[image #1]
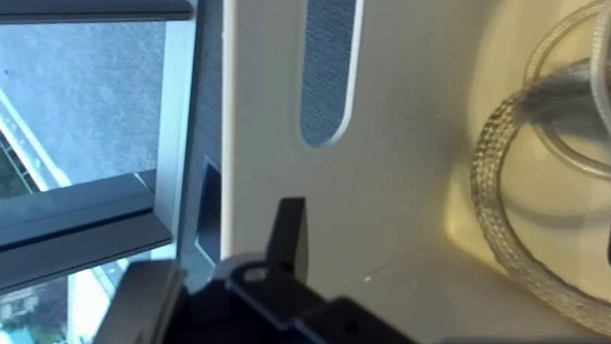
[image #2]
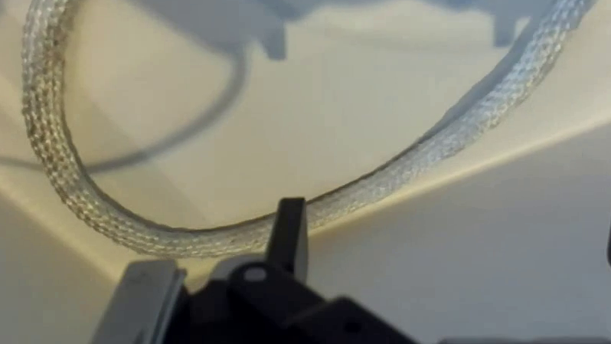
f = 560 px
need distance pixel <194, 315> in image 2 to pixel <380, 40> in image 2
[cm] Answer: Approximately 16.1 cm.
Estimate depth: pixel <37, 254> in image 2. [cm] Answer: The camera is 31.4 cm from pixel <37, 254> in image 2.
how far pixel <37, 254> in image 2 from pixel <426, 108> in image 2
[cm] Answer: The distance is about 21.8 cm.
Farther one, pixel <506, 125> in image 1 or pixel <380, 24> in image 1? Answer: I'd go with pixel <506, 125> in image 1.
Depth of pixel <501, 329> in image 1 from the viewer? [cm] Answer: 29.5 cm.
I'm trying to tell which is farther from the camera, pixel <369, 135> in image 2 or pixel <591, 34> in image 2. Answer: Pixel <369, 135> in image 2 is further.
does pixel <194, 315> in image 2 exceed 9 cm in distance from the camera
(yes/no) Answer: Yes.
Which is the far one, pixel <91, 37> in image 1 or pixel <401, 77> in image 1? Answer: pixel <91, 37> in image 1
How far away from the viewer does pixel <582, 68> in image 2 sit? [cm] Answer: The camera is 25.0 cm from pixel <582, 68> in image 2.
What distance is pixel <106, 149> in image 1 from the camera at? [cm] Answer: Depth: 263.8 cm.
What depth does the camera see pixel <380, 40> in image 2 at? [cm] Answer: That's 23.9 cm.
